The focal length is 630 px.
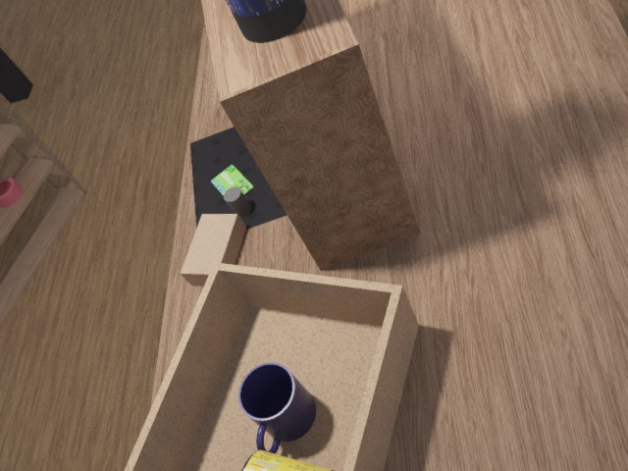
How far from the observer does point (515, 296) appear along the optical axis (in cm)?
91.6

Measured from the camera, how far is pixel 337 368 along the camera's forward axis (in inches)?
36.96

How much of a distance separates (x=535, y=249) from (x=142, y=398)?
4.942ft

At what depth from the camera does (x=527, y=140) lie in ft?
3.490

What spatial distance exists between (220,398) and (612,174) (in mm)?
696

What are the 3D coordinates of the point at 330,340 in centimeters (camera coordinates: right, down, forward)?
(2.5, 16.0, 96.9)

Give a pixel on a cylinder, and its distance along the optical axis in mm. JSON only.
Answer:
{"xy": [237, 201], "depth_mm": 1136}

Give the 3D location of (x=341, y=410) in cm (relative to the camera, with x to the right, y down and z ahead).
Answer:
(4.0, 24.9, 90.0)

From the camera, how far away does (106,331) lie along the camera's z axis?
89.03 inches

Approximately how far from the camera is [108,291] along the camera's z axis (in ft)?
7.755

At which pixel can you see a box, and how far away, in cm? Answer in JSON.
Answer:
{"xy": [213, 245], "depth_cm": 109.7}

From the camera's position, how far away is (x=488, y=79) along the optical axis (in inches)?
46.00

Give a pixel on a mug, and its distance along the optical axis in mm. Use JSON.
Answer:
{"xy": [271, 398], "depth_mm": 940}

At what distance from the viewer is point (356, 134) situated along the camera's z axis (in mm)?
830

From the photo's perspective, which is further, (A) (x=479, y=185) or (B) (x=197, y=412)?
(A) (x=479, y=185)

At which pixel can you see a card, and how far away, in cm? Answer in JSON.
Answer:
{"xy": [232, 180], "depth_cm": 123.2}

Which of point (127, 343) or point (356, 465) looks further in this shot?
point (127, 343)

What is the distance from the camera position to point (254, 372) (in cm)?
87.8

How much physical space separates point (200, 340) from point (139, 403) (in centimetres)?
124.4

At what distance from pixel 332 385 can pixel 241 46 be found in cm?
48.8

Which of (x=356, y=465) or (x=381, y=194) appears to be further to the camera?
(x=381, y=194)
